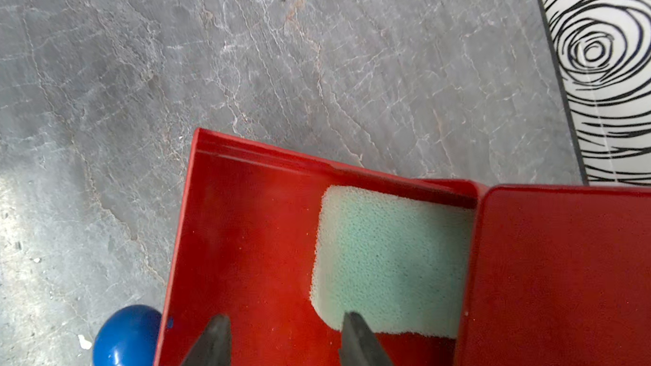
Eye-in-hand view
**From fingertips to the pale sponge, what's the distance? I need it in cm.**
roughly 10.0 cm

